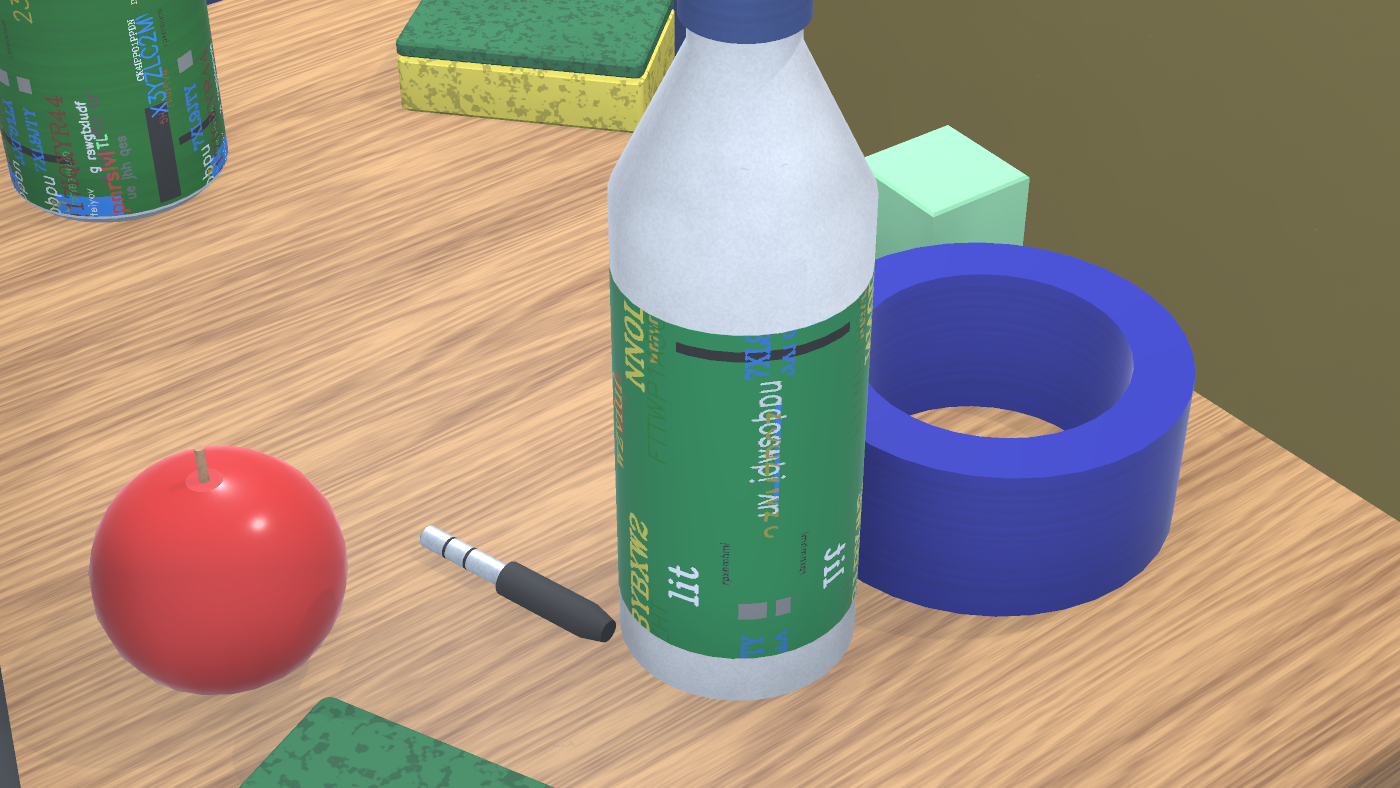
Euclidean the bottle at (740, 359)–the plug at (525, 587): 4.7 inches
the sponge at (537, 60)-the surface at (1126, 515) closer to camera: the surface at (1126, 515)
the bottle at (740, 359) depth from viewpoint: 20.3 inches
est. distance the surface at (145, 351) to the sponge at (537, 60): 7.1 inches
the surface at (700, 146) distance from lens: 19.5 inches
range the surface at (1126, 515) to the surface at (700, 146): 6.9 inches
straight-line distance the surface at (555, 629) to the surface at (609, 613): 0.6 inches
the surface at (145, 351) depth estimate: 27.6 inches
